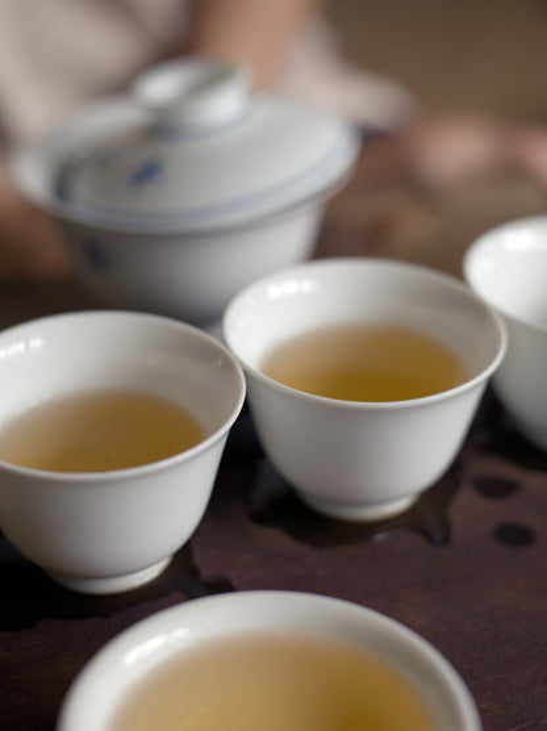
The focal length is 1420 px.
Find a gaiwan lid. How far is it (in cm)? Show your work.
Pixel: (208, 155)
Edges: (61, 176), (355, 134)
Apparent size = sqrt((355 - 61)^2 + (176 - 134)^2) = 297 px
Physical size: about 7.9 cm
Distance from the camera = focal length * physical size / apparent size = 1420 * 7.9 / 297 = 37.8 cm
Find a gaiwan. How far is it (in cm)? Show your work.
Pixel: (187, 187)
Edges: (34, 203), (355, 158)
Apparent size = sqrt((355 - 34)^2 + (203 - 158)^2) = 324 px
Physical size: about 8.6 cm
Distance from the camera = focal length * physical size / apparent size = 1420 * 8.6 / 324 = 37.7 cm
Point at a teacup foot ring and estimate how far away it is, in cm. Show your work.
Pixel: (111, 580)
Edges: (57, 583), (167, 565)
Apparent size = sqrt((167 - 57)^2 + (583 - 565)^2) = 111 px
Physical size: about 2.4 cm
Distance from the camera = focal length * physical size / apparent size = 1420 * 2.4 / 111 = 30.7 cm
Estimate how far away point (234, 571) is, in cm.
31.2
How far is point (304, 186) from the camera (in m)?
0.38
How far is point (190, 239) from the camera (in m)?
0.36
